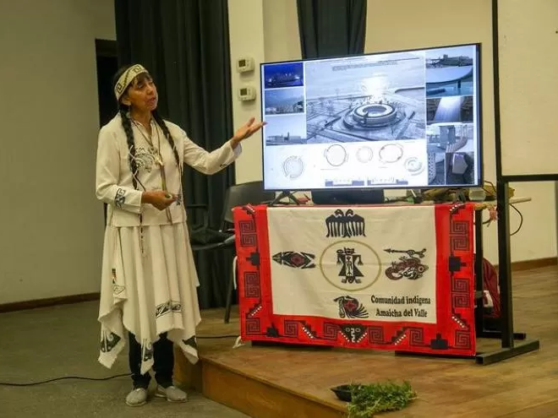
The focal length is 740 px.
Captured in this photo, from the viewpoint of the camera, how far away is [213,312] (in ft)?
14.7

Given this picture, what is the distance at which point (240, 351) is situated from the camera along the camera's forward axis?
10.4 feet

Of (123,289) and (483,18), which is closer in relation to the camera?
(123,289)

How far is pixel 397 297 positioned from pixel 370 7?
2998 mm

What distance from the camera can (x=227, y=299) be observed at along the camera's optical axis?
4.15 m

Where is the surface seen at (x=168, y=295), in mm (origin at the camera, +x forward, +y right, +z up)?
(2908, -434, -343)

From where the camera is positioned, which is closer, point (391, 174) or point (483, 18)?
point (391, 174)

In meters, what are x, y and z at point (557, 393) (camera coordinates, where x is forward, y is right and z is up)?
(2.37, 0.88, -0.59)

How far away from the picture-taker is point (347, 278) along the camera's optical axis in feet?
9.83

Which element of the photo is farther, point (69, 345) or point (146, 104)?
point (69, 345)

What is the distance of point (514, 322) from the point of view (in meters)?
3.57

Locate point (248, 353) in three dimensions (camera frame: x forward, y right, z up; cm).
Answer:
(314, -13, -61)

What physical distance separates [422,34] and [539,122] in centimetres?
271

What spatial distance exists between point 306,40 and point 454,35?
1.77m

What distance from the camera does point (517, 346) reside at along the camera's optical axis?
289 centimetres

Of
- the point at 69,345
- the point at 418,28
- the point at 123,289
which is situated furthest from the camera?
the point at 418,28

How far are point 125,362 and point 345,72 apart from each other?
1.82 metres

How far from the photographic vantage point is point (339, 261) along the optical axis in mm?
3009

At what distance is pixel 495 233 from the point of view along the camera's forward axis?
18.0 ft

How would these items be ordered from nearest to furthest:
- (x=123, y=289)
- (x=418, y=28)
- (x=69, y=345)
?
(x=123, y=289)
(x=69, y=345)
(x=418, y=28)

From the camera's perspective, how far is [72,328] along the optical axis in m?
4.72

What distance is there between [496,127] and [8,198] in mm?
3942

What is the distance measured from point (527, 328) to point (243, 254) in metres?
1.35
